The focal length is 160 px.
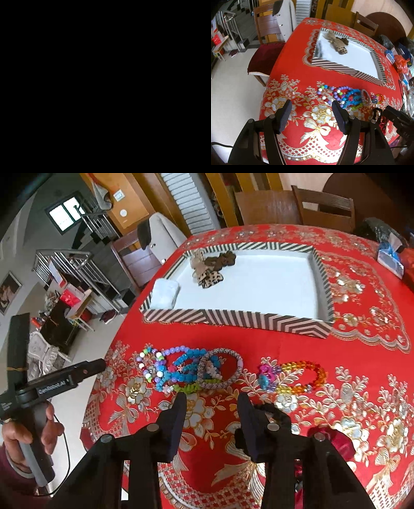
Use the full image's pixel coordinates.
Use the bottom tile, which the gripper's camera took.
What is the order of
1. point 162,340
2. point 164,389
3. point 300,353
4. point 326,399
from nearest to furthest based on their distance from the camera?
point 326,399
point 300,353
point 164,389
point 162,340

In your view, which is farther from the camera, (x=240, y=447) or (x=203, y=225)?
(x=203, y=225)

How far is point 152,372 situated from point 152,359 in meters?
0.025

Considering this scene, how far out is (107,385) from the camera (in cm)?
27.4

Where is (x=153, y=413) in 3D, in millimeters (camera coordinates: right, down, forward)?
(-80, 83, 211)

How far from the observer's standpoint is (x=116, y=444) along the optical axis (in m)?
0.063

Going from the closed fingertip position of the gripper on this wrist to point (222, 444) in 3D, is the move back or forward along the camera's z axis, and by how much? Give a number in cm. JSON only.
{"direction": "forward", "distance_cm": 3.5}

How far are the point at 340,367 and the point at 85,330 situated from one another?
124.94 inches

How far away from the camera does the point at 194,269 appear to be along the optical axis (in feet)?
1.169

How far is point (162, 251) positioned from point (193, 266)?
598mm

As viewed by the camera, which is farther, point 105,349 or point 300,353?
point 105,349

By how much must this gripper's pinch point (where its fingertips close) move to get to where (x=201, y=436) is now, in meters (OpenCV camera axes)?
(-0.010, 0.061, 0.046)

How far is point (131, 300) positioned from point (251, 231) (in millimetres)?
2049

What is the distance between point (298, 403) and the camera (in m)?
0.156

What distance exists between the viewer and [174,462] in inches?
6.59

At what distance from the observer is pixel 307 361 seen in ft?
0.562

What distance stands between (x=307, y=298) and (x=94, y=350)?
7.705 ft

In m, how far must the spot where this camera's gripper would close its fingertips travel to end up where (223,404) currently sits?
0.064

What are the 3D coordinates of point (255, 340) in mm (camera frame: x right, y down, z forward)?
(64, -22, 214)

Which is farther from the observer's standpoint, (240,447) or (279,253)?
(279,253)

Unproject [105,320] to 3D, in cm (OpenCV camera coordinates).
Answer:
(-154.1, -53.2, 199.2)

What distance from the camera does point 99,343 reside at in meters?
1.818

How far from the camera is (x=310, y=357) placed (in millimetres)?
175

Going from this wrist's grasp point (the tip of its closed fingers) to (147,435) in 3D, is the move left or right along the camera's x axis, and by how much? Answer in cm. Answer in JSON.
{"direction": "left", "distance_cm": 3.2}

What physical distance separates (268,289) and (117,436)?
361mm

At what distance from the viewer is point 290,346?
0.192m

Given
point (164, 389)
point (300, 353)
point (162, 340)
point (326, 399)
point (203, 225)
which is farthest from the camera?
point (203, 225)
